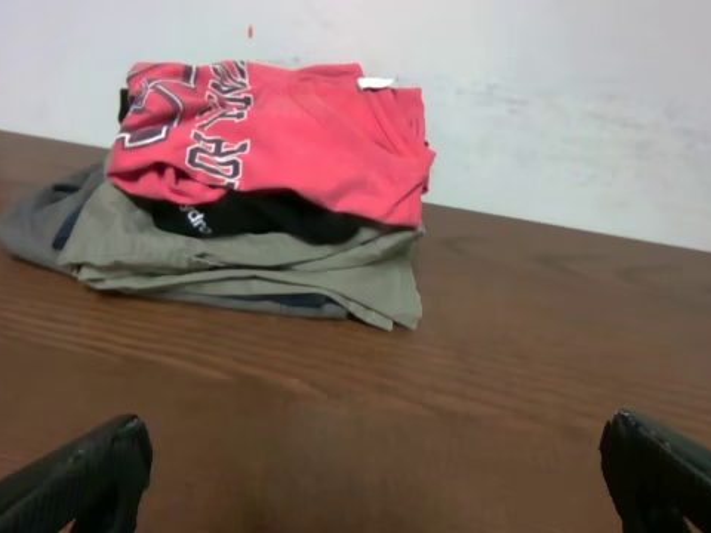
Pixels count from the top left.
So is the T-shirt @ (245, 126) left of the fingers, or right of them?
Left.
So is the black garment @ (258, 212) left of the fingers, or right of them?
Left.
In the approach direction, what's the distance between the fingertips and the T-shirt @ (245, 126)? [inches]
11.9 inches.
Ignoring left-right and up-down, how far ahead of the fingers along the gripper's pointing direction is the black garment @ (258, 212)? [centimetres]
27.5 centimetres.
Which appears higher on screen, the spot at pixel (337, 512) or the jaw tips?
The jaw tips.
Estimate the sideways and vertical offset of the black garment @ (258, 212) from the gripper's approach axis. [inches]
3.6 inches left / 2.0 inches down.
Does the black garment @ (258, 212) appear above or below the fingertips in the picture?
Above.
